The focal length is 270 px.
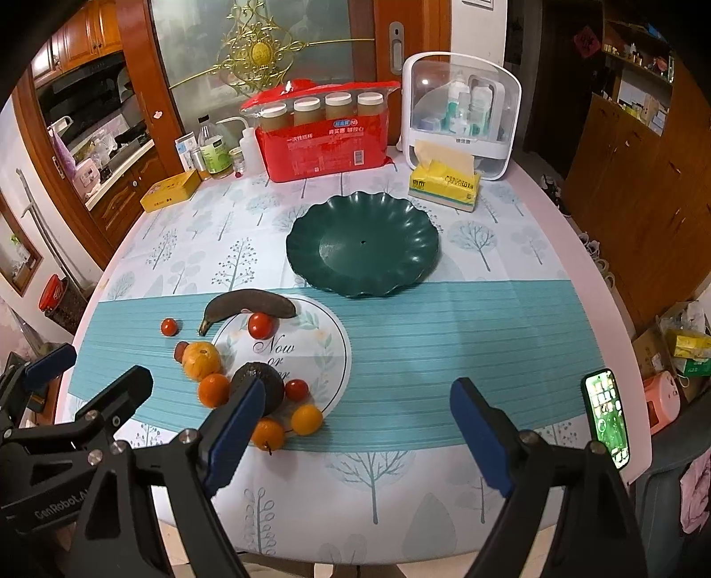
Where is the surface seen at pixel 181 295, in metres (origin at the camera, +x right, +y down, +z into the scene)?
(-0.308, -0.017, 0.405)

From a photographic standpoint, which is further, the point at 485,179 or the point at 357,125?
the point at 485,179

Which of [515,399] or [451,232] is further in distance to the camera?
[451,232]

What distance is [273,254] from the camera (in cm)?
44.3

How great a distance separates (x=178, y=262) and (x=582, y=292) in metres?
0.769

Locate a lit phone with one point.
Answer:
(606, 418)

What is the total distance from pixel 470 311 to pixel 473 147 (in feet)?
1.237

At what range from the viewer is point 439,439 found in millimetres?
267

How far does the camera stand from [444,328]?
1.133ft

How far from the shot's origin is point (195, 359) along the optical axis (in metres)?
0.285

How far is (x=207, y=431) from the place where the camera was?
77 mm

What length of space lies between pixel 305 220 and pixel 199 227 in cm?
26.7

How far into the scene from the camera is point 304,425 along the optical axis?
0.864 feet

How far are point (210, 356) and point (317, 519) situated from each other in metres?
0.230

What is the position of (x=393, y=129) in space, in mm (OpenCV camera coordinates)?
(103, -492, 638)

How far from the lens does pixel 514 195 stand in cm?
52.1

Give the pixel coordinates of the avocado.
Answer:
(262, 385)

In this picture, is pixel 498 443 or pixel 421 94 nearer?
pixel 498 443

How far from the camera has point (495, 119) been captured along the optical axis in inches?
16.85
